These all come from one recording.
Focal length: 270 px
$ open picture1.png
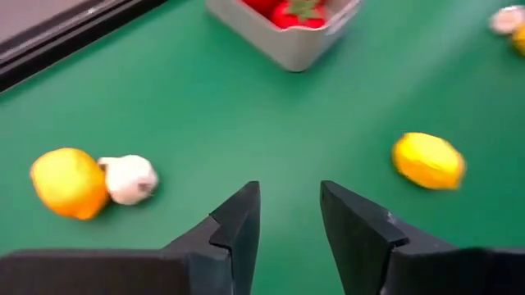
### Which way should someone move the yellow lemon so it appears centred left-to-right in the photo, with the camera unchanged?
Right.

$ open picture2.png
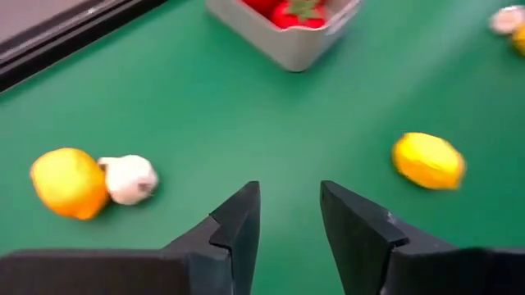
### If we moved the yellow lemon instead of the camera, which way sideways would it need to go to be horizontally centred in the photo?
Right.

